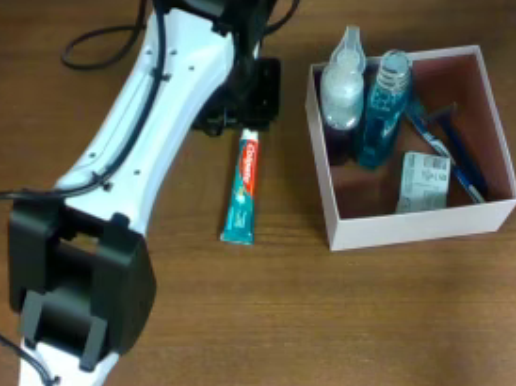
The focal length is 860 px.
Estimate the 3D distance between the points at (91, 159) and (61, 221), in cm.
5.2
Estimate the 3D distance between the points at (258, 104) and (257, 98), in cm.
0.6
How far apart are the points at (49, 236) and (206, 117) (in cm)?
24.4
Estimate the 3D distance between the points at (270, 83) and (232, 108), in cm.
4.8
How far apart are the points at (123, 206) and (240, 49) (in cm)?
17.9
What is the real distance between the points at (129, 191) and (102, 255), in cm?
4.8
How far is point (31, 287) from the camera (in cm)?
60.2
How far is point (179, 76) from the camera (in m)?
0.618
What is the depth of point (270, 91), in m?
0.823
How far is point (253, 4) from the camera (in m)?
0.657
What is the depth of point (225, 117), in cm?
81.6
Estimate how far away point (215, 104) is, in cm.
80.1
